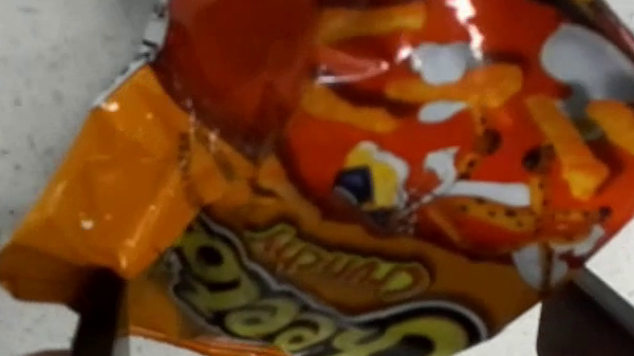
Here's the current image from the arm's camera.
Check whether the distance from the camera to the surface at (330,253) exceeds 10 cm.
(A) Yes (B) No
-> (A)
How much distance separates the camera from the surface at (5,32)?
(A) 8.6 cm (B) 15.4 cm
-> (B)
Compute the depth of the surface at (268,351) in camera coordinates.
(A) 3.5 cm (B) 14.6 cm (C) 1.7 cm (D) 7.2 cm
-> (B)
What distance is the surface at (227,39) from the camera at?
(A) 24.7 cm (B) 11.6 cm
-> (B)
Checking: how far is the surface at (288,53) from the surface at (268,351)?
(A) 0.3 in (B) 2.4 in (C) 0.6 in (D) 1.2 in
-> (B)
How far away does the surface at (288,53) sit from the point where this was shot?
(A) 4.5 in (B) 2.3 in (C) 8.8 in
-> (A)
